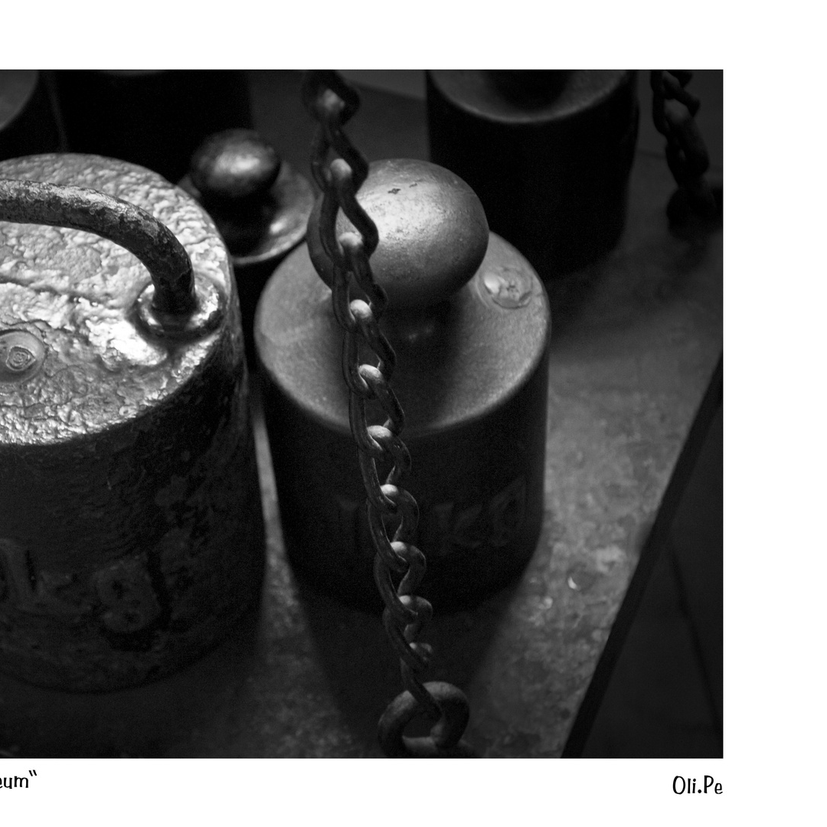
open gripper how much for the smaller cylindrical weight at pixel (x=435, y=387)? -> 0.106 meters
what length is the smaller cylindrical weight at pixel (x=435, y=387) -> 0.165 meters
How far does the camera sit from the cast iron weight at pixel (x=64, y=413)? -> 0.832 meters
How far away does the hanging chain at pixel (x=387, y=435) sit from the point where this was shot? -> 0.800 meters
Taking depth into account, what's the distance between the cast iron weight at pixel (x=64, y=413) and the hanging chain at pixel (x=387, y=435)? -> 0.117 meters
